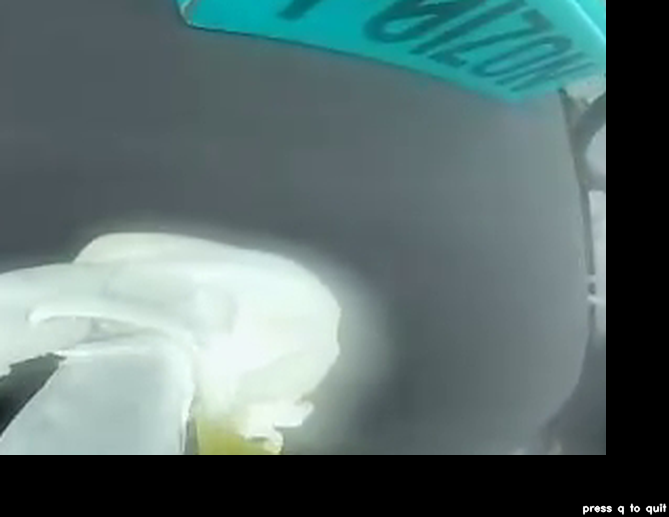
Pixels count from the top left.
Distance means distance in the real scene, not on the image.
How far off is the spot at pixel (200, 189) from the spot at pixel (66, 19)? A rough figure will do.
It's about 12 centimeters.
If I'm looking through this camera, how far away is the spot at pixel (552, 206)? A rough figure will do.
Looks like 50 centimeters.
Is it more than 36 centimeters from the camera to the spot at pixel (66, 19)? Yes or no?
No
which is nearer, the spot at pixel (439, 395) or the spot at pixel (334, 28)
That's the spot at pixel (334, 28).
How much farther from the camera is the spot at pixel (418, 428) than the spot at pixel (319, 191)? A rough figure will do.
Looks like 4 centimeters.
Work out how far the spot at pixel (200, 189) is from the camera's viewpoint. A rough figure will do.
It's 23 centimeters away.
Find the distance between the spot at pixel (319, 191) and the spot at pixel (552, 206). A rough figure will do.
My estimate is 39 centimeters.
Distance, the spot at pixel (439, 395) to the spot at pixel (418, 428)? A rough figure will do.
About 3 centimeters apart.
